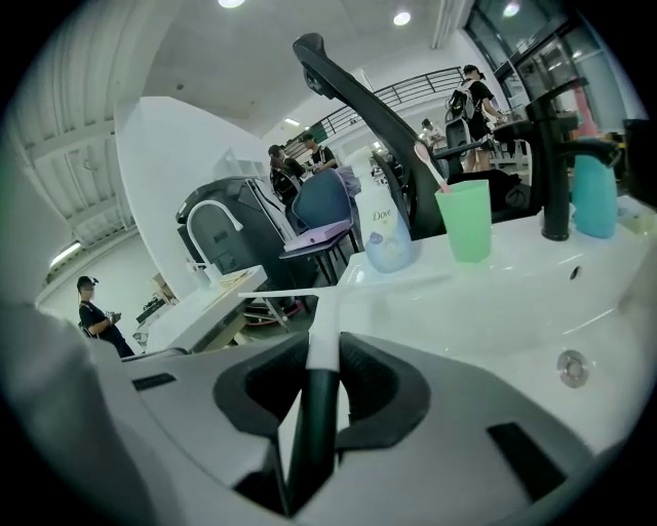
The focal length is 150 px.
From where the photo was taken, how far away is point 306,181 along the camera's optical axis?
3.364 ft

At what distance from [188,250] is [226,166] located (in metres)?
1.57

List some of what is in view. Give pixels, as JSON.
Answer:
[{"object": "blade", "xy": [301, 293]}]

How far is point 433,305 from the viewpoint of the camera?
0.450 feet

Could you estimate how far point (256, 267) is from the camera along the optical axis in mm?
517

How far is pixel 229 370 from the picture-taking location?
5.4cm

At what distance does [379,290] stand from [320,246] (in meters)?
0.52

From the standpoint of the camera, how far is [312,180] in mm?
990

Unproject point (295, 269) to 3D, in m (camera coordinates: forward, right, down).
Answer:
(1.123, -0.235, 0.076)

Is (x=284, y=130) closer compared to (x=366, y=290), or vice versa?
(x=366, y=290)

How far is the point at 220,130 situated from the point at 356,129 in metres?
4.21

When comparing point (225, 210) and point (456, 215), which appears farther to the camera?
point (225, 210)

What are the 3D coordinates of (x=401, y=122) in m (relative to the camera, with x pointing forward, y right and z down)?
(0.223, 0.144, -0.262)

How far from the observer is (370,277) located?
0.744 feet

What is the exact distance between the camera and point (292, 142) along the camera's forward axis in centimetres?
495.6

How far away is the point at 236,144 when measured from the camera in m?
2.25

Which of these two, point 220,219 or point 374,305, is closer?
point 374,305

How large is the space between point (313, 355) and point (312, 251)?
0.63m
